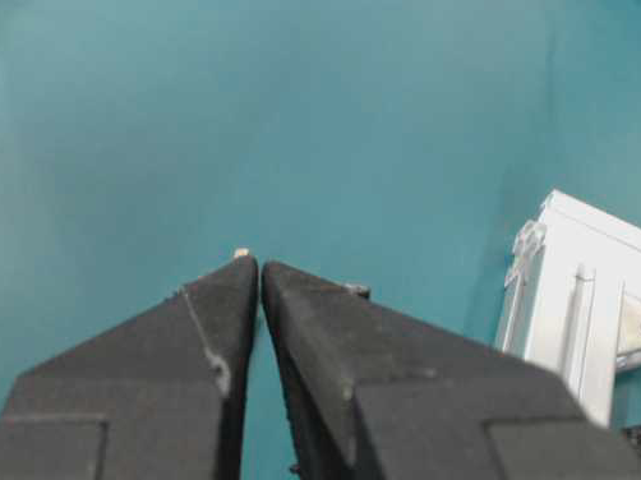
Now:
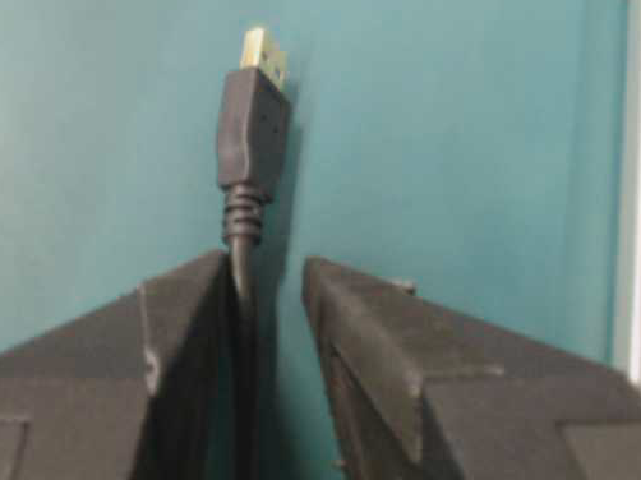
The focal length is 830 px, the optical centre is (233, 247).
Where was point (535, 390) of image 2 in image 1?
on the gripper
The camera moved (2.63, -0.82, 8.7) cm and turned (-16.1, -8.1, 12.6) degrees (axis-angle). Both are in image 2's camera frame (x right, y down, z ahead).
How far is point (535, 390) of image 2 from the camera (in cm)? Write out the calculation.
In image 1: it moves with the camera, so can't triangulate
Estimated depth ~ 7.7 cm
